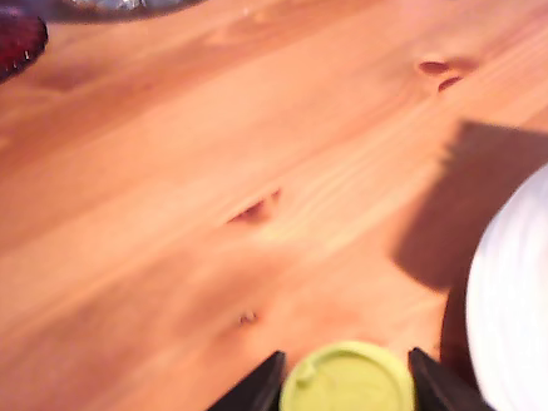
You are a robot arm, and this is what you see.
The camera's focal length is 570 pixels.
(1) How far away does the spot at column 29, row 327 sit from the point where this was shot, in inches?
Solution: 9.0 in.
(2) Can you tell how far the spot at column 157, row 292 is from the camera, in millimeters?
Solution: 233 mm.
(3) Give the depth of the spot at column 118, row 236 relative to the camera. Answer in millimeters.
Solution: 258 mm.
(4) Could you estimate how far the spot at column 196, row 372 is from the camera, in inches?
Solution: 8.1 in.
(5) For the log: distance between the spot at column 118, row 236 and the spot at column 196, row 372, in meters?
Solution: 0.080 m.
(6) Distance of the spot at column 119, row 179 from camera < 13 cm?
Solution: No.
